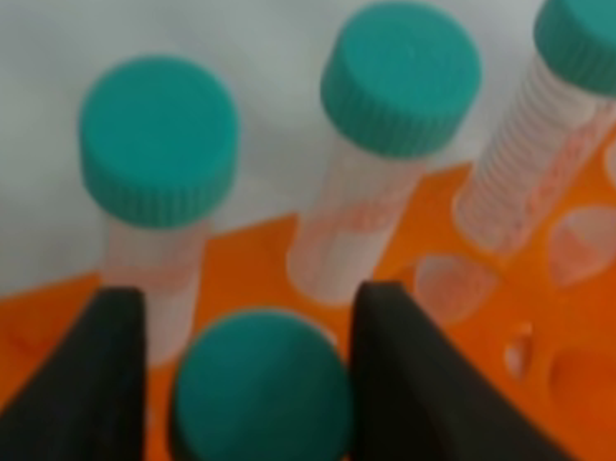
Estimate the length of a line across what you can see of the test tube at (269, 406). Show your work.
Actual span ≈ 1.9 cm
Opposite edges: (170, 406), (352, 406)
Span in the image = 352 - 170 = 182 px
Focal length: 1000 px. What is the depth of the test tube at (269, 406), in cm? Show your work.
Depth = focal length × actual span / span in the image = 1000 × 1.9 / 182 = 10.4 cm
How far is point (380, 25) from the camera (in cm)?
13.5
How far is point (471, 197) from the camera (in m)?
0.19
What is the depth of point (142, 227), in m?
0.13
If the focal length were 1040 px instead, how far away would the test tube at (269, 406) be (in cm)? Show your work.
Depth = focal length × actual span / span in the image = 1040 × 1.9 / 182 = 10.9 cm
